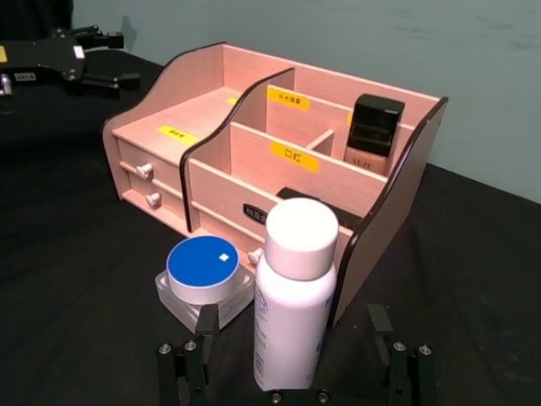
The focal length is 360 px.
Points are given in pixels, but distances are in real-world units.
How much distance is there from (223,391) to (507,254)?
30.5cm

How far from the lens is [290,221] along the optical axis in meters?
0.171

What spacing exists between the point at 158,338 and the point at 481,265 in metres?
0.303

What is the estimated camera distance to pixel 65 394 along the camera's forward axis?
0.243 m

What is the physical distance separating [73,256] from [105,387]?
0.457 ft

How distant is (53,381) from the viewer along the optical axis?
0.249m

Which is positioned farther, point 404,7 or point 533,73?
point 404,7

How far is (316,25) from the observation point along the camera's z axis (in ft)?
1.751

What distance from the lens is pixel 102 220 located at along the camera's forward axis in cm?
38.2

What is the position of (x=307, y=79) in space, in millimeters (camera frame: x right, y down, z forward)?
(41, -138, 401)

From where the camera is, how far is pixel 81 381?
9.84 inches

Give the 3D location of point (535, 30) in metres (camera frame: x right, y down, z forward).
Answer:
(0.282, -0.184, 0.378)

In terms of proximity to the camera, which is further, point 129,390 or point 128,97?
point 128,97

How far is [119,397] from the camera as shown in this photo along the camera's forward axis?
243 mm

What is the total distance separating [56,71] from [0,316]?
0.243 m

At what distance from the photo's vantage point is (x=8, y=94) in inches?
13.79

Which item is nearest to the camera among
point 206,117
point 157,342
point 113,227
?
point 157,342

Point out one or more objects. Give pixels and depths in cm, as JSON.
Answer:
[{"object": "box", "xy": [259, 155], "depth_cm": 34.1}, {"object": "watermelon frost", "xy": [201, 269], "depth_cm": 26.3}, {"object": "facial cleanser", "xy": [295, 302], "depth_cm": 17.4}]
